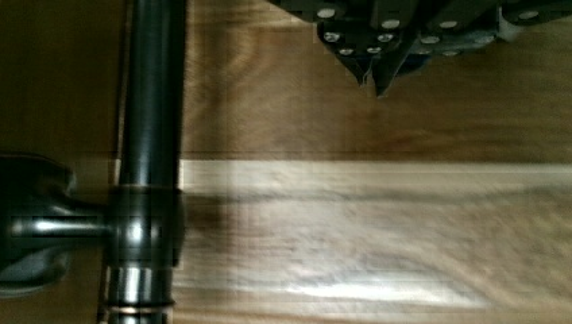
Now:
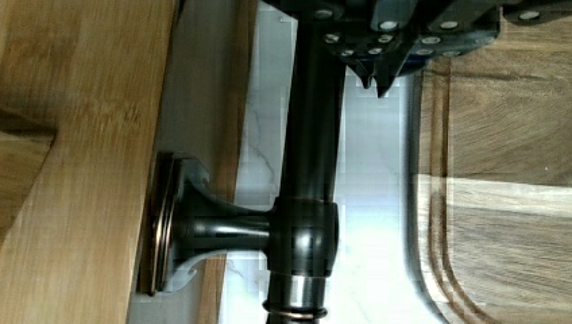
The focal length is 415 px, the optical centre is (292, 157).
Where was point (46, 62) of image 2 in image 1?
out of view
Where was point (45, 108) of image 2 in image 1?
out of view
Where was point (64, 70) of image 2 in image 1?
out of view
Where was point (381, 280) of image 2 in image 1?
out of view
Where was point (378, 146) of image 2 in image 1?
out of view
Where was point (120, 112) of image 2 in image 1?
out of view
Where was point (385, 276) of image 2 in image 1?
out of view
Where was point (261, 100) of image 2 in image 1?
out of view
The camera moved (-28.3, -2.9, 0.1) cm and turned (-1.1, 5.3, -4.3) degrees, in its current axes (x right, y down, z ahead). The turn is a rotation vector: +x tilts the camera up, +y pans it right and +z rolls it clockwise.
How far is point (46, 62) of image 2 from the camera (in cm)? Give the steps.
Match in image 1: out of view, so can't triangulate
Depth ≈ 11.8 cm
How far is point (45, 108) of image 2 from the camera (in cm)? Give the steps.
Match in image 1: out of view, so can't triangulate
Depth ≈ 11.5 cm
